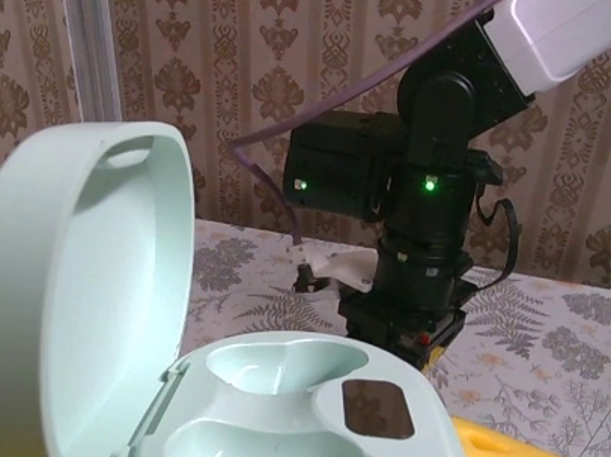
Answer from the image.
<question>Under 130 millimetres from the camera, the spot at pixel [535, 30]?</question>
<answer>no</answer>
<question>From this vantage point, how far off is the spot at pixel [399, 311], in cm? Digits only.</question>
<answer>41.3</answer>
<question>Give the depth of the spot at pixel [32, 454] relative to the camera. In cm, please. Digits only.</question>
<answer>6.0</answer>
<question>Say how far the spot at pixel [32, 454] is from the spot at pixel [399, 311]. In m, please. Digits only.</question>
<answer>0.368</answer>
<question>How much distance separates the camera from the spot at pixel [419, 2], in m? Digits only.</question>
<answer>0.643</answer>
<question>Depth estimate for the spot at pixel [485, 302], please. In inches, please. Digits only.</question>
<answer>24.6</answer>
